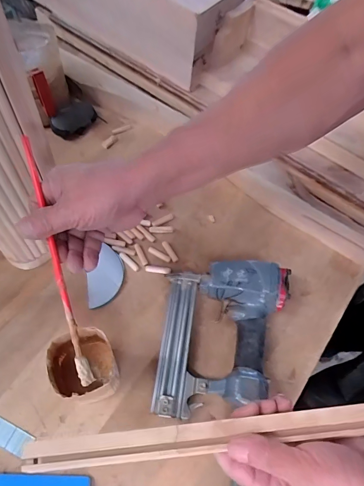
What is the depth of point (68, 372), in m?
0.391
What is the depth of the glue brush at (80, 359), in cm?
33.3
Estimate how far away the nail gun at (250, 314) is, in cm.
45.2
